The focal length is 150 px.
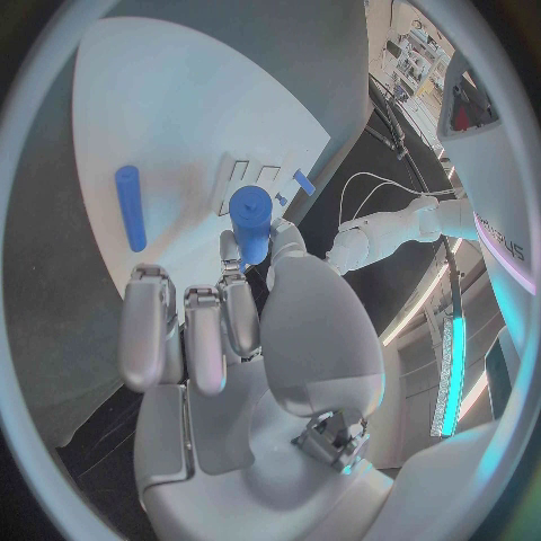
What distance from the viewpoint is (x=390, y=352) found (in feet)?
5.792

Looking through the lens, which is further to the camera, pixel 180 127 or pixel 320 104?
pixel 320 104

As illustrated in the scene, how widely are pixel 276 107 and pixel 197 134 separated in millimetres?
87

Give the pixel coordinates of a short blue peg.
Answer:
[251,222]

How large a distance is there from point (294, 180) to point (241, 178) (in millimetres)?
183

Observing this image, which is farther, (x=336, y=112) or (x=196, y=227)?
(x=336, y=112)

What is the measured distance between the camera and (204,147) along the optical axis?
0.317ft

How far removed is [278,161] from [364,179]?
2.098 feet

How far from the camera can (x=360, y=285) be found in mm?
922

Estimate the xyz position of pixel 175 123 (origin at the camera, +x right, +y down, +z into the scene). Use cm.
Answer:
(-5.5, -7.2, 6.7)

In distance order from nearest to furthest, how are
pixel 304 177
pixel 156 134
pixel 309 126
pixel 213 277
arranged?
pixel 156 134 → pixel 309 126 → pixel 304 177 → pixel 213 277

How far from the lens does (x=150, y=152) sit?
0.067m

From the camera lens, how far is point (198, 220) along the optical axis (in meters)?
0.152

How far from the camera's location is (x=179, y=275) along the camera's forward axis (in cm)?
19.0

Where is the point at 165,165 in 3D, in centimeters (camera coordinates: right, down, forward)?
(-6.8, -5.7, 8.1)

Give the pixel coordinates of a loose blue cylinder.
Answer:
[131,206]

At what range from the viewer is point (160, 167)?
0.079 m

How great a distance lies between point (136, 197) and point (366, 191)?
82.4cm

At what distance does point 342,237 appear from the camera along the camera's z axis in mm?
379
